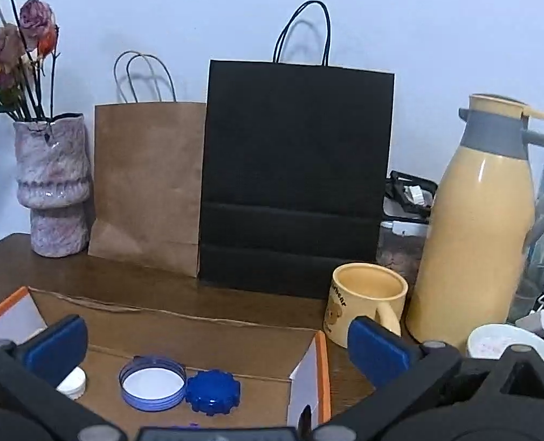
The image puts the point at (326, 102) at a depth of 50.9 centimetres.
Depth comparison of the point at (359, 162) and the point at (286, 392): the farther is the point at (359, 162).
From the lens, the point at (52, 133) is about 54.9 centimetres away.
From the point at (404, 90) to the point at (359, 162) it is 17.6 centimetres.
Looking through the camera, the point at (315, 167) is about 53.4 centimetres away.
